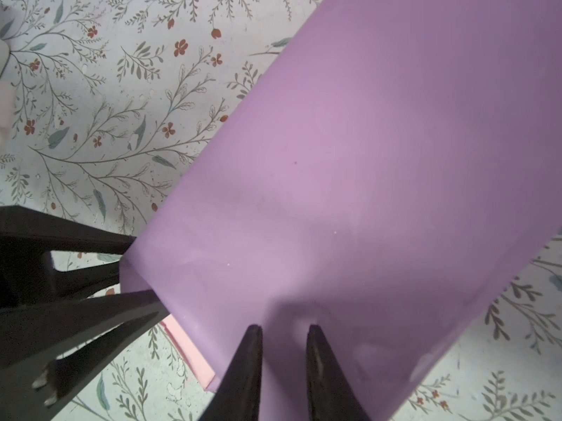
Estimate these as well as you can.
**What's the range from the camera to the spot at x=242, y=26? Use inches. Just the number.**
8.4

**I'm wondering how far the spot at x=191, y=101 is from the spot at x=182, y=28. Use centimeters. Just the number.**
7.7

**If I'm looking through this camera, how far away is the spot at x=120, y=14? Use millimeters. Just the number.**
257

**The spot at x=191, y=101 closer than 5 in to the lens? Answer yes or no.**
no

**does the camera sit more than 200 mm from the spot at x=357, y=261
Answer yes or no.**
no

